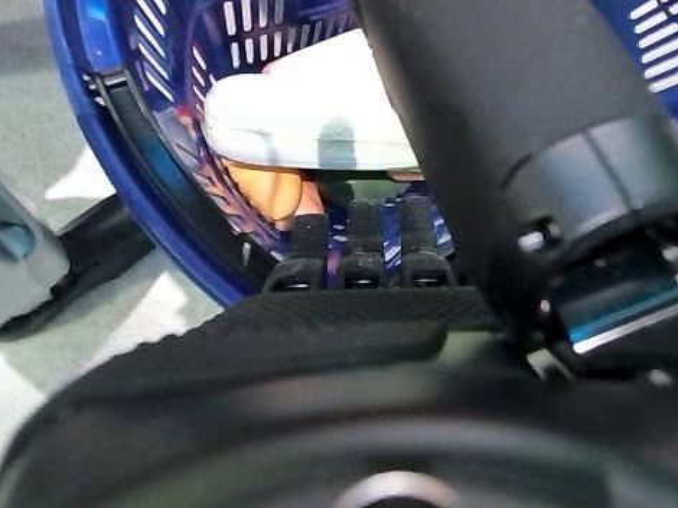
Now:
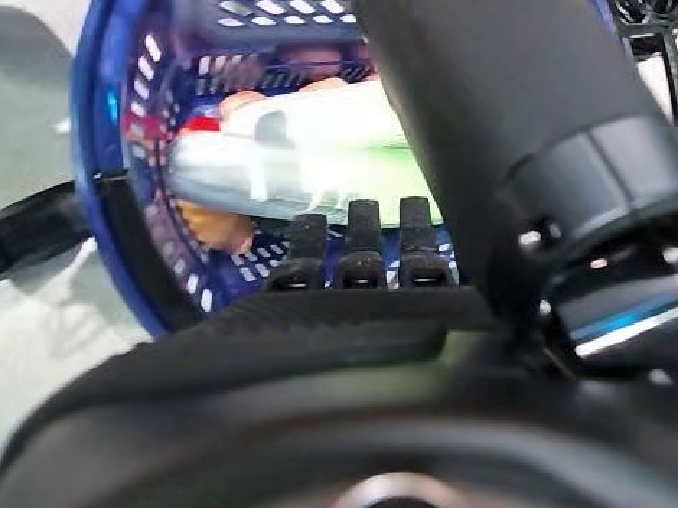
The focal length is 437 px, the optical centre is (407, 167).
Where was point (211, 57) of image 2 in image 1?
[234, 1]
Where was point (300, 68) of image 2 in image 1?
[337, 12]
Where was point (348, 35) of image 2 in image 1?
out of view
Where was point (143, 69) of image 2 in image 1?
out of view
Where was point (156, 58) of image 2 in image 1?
out of view
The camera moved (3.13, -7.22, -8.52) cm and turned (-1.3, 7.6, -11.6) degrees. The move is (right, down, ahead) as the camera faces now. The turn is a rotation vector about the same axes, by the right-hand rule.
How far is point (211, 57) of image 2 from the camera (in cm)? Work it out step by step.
Match in image 1: (234, 1)
Lens distortion: small
With the camera's turn undone = (234, 1) rotated by (1.3, -7.6, 11.6) degrees = (203, -61)
Parallax in y = -61 − 57 = -118 px
Pixels from centre = -61 − 167 = -228 px
Depth = (focal length × move down − pixels from centre × move ahead) / parallax = (437 × (-7.22) − (-228) × (-8.52)) / (-118) = (-3155.14 − 1942.56) / (-118) = -5097.7 / (-118) = 43.2 cm
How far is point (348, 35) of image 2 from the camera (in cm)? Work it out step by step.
Match in image 1: out of view, so can't triangulate
Depth by eye ≈ 45.8 cm
